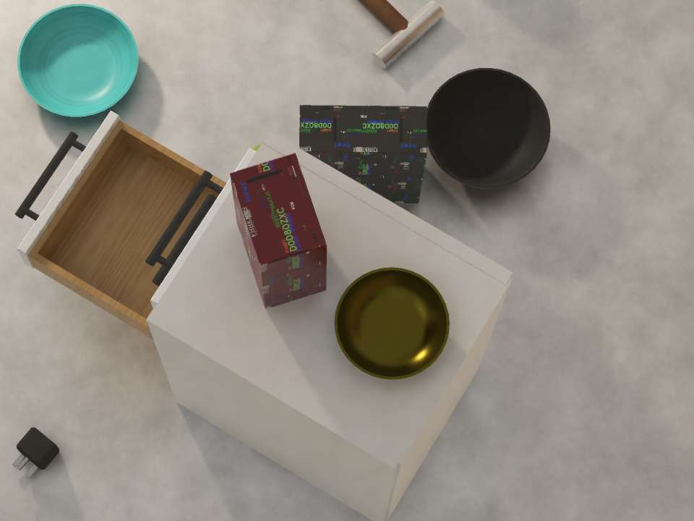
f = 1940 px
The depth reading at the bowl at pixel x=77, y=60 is 2.59 metres.
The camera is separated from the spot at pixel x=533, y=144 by 2.55 metres.
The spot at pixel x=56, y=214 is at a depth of 2.28 metres.
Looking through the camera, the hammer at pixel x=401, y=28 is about 2.59 metres away.
